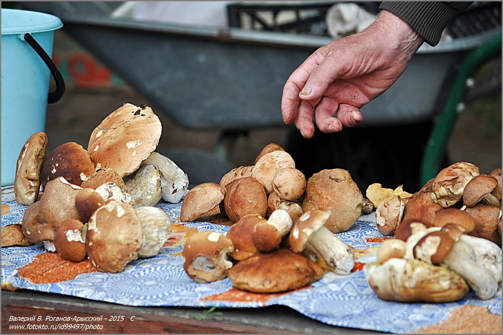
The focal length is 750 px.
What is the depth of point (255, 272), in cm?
83.9
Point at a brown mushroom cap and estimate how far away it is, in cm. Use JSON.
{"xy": [274, 272], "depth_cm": 83.4}
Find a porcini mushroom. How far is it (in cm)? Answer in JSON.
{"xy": [125, 139], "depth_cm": 106.4}
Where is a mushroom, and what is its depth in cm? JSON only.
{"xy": [414, 281], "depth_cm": 79.3}
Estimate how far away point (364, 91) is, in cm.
130.2
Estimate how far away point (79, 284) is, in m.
0.884
